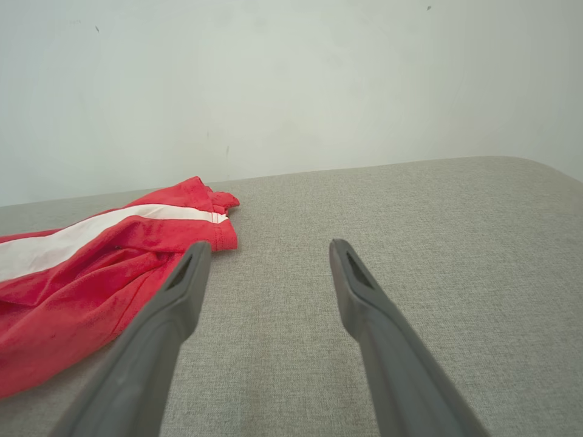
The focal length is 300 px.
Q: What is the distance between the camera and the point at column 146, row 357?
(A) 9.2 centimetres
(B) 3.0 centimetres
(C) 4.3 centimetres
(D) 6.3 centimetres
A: (D) 6.3 centimetres
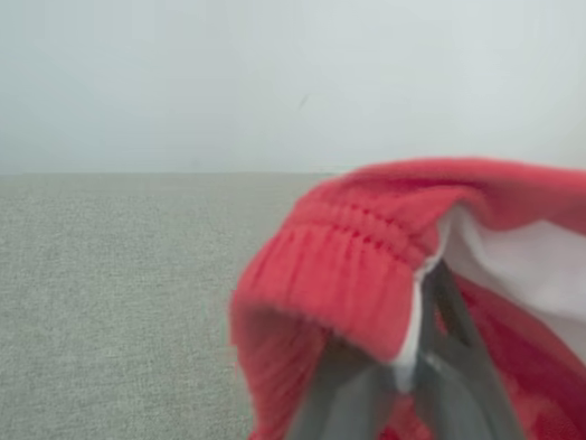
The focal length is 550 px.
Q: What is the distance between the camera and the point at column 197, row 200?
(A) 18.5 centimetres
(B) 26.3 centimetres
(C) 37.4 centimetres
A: (C) 37.4 centimetres
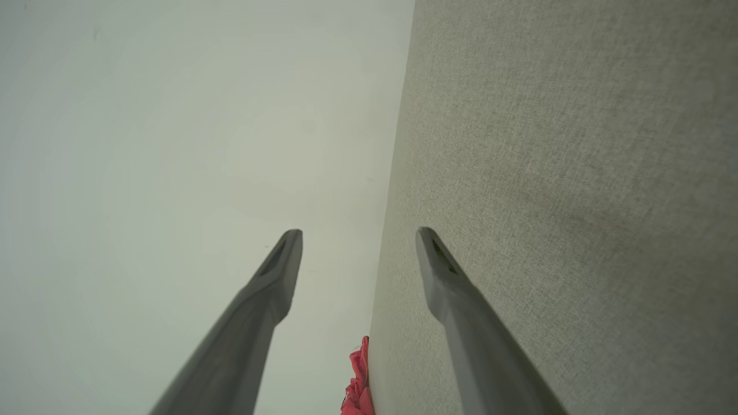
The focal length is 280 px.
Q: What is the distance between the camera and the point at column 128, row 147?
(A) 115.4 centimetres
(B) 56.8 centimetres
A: (B) 56.8 centimetres
